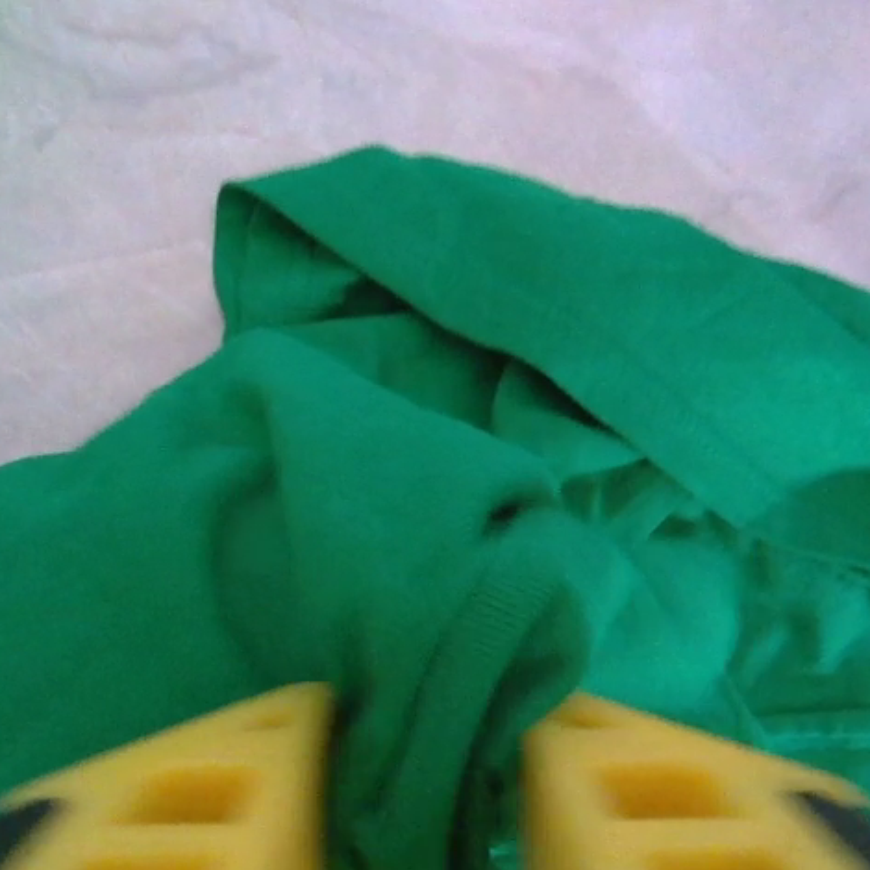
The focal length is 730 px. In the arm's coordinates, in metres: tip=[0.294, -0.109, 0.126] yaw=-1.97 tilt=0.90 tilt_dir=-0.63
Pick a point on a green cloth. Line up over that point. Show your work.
Green cloth: pixel (447, 741)
Spot straight below the gripper: (423, 721)
Gap right in the image: about -0.003 m
Gap up in the image: about -0.002 m
Image right, in the arm's axes = (cos(yaw), sin(yaw)) = (cos(-1.97), sin(-1.97)) = (-0.389, -0.921)
Image up, in the arm's axes = (-sin(yaw), cos(yaw)) = (0.921, -0.389)
Move = gap right * image right + gap up * image up = -0.003 * (-0.389, -0.921) + (-0.002) * (0.921, -0.389) = (-0.001, 0.004) m
New position = tip + move = (0.294, -0.109) + (-0.001, 0.004) = (0.293, -0.105) m
Length of the move = sqrt((-0.001)^2 + 0.004^2) = 0.004 m
Already lined up (within 0.02 m)? 0.004 < 0.02, so yes
